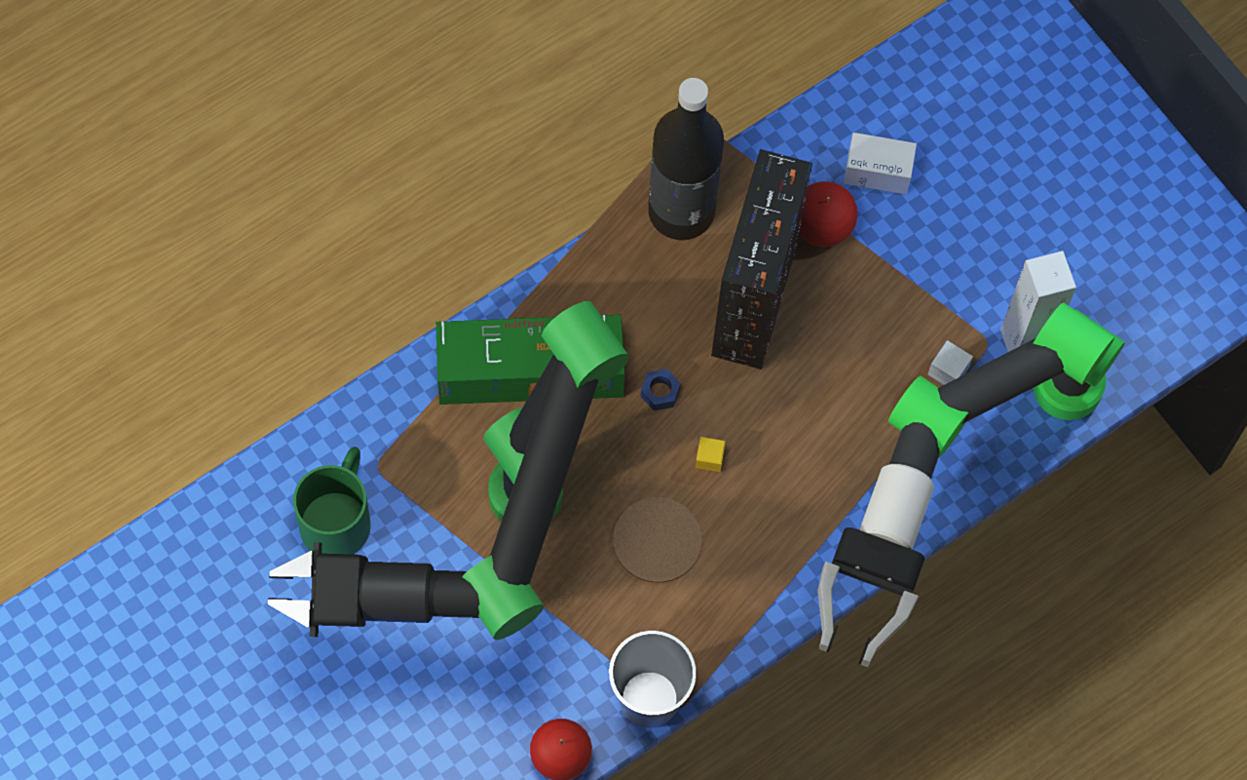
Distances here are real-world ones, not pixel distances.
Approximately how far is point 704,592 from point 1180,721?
0.880 m

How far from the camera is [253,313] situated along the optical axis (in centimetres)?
412.1

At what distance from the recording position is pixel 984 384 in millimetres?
3173

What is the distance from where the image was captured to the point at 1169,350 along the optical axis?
11.403ft

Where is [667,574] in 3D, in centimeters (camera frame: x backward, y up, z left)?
(-336.3, -19.9, -4.8)

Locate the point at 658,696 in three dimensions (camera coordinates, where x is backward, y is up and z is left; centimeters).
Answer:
(-331.4, -32.6, -3.7)

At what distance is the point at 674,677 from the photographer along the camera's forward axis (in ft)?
10.826

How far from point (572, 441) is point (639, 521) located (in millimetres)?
317

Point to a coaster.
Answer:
[657, 539]

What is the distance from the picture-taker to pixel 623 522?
11.098 ft

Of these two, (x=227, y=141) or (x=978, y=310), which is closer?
(x=978, y=310)

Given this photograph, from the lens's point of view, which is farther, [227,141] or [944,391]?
[227,141]

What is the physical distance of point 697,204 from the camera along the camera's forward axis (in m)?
3.420

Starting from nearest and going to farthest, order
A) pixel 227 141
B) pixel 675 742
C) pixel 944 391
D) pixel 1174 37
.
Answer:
pixel 944 391 < pixel 1174 37 < pixel 675 742 < pixel 227 141

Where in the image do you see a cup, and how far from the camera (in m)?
[652, 677], 3.322 m

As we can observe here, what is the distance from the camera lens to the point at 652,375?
342.6cm

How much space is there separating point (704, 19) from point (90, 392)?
982 millimetres

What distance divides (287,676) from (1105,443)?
1.272 metres

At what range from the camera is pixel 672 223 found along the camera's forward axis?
3.469 metres
